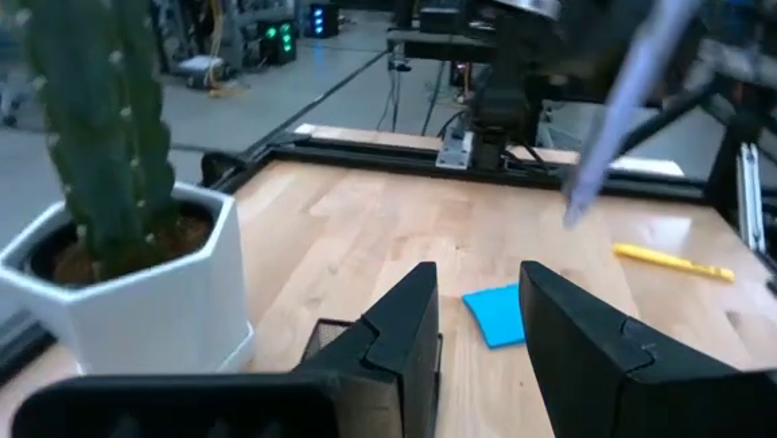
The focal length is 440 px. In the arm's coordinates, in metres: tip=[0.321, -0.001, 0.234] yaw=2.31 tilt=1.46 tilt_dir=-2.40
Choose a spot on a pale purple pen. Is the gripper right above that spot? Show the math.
Pale purple pen: at (633, 81)
Where the gripper would land: below the picture
Error right in the picture ≈ 0.069 m
Error up in the picture ≈ 0.090 m
Picture right, in the arm's axes = (cos(yaw), sin(yaw)) = (cos(2.31), sin(2.31)) = (-0.674, 0.739)
Picture up, in the arm's axes = (-sin(yaw), cos(yaw)) = (-0.739, -0.674)
Move = error right × picture right + error up × picture up = 0.069 × (-0.674, 0.739) + 0.090 × (-0.739, -0.674) = (-0.113, -0.010) m
Goal = tip + move = (0.321, -0.001) + (-0.113, -0.010) = (0.208, -0.011) m
Length of the move = √((-0.113)² + (-0.010)²) = 0.113 m
Lined up (within 0.02 m)? 0.113 ≥ 0.02, so no
